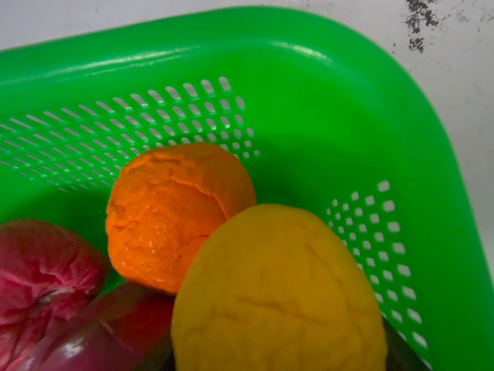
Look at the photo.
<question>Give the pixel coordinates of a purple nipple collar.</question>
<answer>not in frame</answer>
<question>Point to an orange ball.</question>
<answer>(176, 217)</answer>
